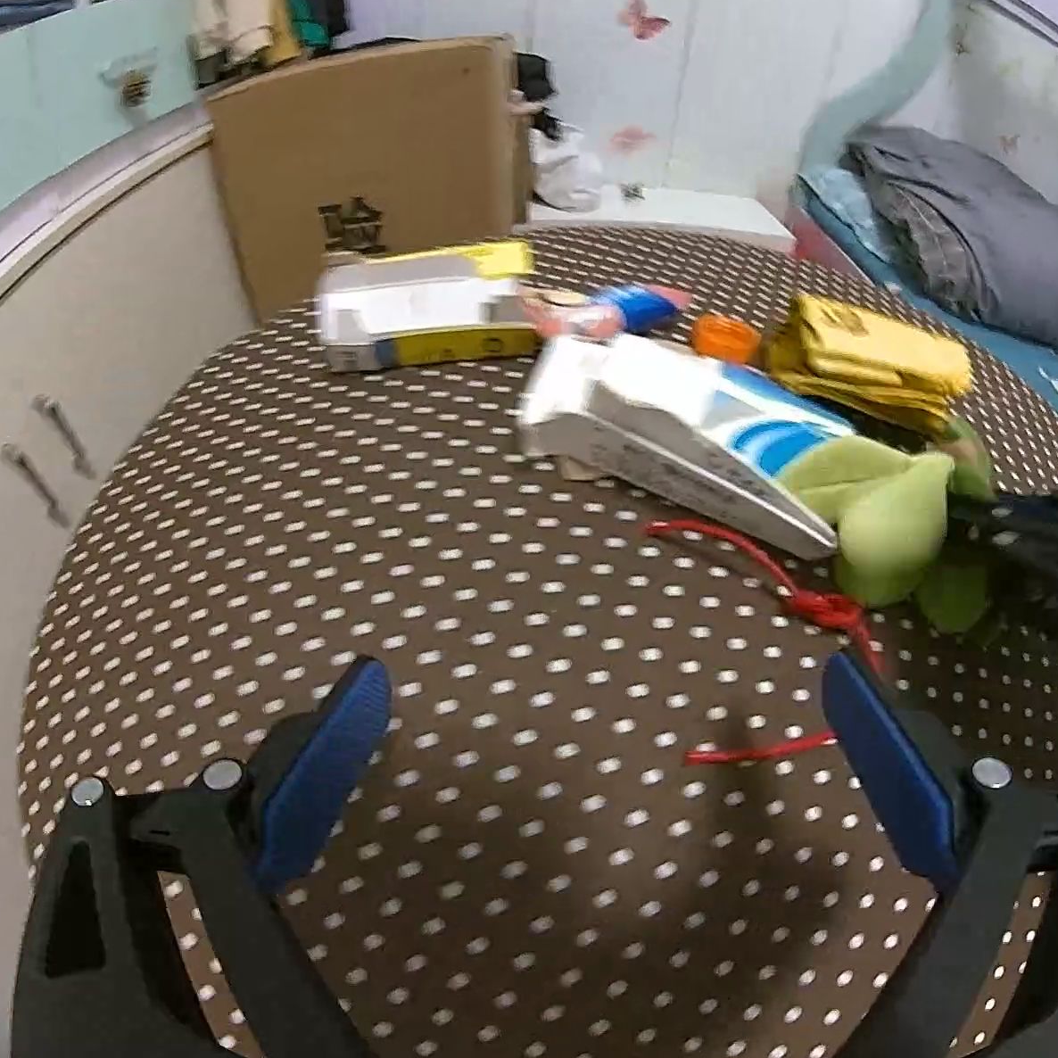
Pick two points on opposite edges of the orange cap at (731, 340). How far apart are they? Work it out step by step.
True span ≈ 3.3 cm
Edge pixels: (692, 329), (759, 348)
Span in the image = √((759 − 692)² + (348 − 329)²) = 70 px
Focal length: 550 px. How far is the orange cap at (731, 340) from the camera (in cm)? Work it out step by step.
Distance = focal length × true span ÷ span in the image = 550 × 3.3 ÷ 70 = 25.9 cm
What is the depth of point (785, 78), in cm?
107.5
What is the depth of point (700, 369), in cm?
19.5
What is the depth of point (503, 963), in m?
0.10
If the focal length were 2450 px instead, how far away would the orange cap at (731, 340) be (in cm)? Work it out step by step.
Distance = focal length × true span ÷ span in the image = 2450 × 3.3 ÷ 70 = 115.5 cm
